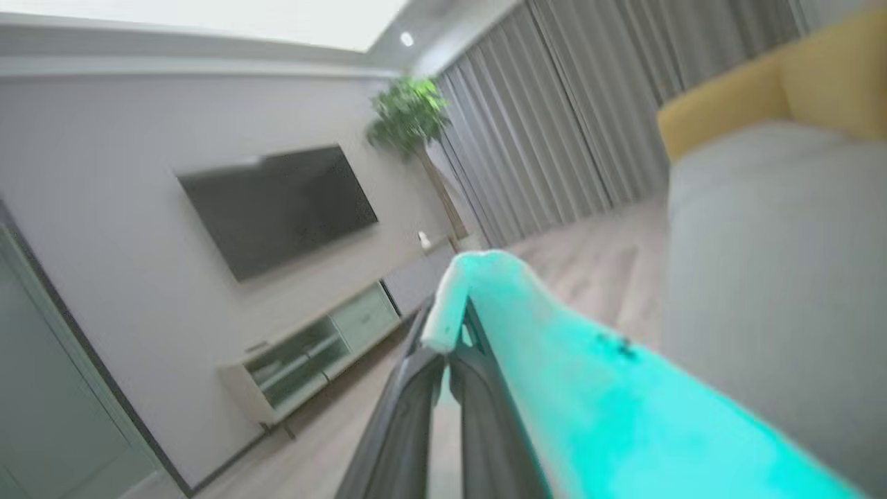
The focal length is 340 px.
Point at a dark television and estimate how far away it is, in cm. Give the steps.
Pixel: (276, 208)
Edges: (260, 159), (303, 255)
Span in the image = √((303 − 260)² + (255 − 159)²) = 105 px
Physical span ≈ 69.6 cm
Distance from the camera = focal length × physical span / span in the image = 340 × 69.6 / 105 = 225.4 cm
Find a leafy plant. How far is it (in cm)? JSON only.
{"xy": [409, 118], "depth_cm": 301.1}
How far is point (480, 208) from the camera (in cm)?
393.9
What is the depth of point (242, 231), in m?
2.041
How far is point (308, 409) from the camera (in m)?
2.050
